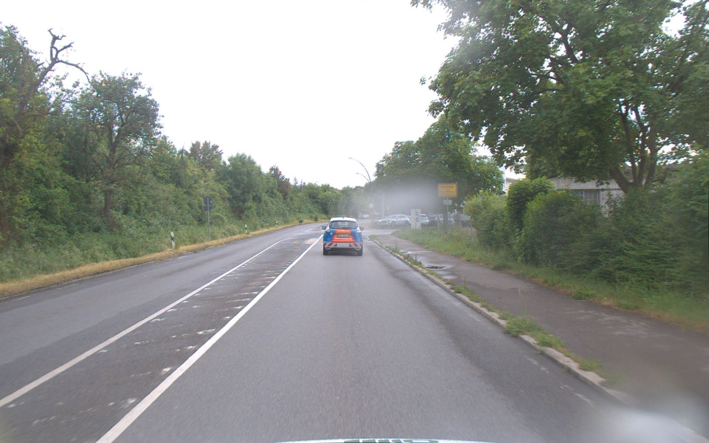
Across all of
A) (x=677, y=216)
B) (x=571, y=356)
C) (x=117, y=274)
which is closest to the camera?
(x=571, y=356)

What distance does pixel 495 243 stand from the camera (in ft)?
77.7

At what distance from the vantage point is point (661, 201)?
12037mm

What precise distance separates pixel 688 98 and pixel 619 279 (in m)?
3.94

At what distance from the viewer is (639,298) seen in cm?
1030

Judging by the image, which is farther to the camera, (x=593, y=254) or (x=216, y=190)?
(x=216, y=190)

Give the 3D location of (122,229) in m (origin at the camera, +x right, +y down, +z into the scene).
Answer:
(-12.25, 0.59, 30.77)

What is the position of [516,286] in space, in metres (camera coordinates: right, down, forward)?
(3.38, 1.42, 12.91)

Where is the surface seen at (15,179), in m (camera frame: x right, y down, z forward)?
(-11.07, -1.16, 19.13)

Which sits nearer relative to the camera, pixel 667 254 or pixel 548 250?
pixel 667 254

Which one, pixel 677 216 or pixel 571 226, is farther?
pixel 571 226

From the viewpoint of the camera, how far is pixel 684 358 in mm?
6292

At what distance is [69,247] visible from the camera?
2139 cm

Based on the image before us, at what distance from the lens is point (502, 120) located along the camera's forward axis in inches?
548

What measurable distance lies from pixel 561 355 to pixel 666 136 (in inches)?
288

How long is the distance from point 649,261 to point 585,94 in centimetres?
338

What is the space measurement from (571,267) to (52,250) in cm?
1796

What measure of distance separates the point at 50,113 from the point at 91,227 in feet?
30.6

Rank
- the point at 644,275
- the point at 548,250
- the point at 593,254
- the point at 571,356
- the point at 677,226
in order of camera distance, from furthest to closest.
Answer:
1. the point at 548,250
2. the point at 593,254
3. the point at 644,275
4. the point at 677,226
5. the point at 571,356

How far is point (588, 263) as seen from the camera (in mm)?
14215

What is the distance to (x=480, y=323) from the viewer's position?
29.3 ft

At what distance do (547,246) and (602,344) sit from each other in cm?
1071

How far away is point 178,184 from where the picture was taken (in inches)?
1950
